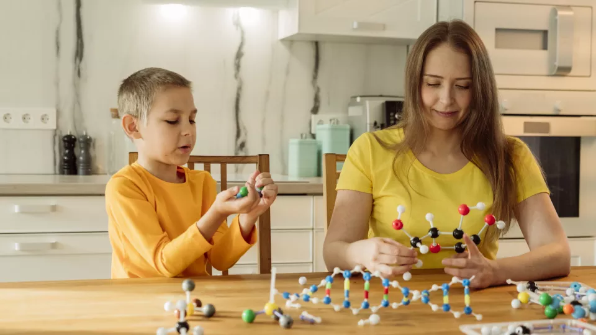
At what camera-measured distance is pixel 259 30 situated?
10.3 ft

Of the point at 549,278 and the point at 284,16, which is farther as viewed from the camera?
the point at 284,16

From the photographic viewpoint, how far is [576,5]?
2783 mm

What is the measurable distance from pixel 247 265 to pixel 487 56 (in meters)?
1.42

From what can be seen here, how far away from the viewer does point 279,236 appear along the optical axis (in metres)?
2.58

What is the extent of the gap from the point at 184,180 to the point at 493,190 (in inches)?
29.1

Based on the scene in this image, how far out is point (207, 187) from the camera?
157 cm

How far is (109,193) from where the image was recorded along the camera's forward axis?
137 cm

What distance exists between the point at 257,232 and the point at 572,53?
1.78 metres

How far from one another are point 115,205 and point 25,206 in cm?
118

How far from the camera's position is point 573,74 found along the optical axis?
110 inches

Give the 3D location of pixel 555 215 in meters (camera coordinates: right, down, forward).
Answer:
(0.59, 0.11, 1.48)

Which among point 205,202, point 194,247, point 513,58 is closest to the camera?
point 194,247

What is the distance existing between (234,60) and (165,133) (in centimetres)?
176

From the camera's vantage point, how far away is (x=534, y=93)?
276 centimetres

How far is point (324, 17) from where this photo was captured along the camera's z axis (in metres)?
2.87

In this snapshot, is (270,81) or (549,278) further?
(270,81)

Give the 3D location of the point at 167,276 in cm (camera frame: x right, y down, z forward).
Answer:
(-26, 22, 126)

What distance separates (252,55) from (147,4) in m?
0.55

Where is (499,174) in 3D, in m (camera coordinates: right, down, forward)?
(0.47, 0.02, 1.50)

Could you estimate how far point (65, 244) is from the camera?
2.40 meters

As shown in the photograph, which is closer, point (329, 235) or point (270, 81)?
point (329, 235)

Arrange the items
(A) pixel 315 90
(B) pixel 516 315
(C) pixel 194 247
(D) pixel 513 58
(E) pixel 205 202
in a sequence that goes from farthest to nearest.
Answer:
(A) pixel 315 90, (D) pixel 513 58, (E) pixel 205 202, (C) pixel 194 247, (B) pixel 516 315
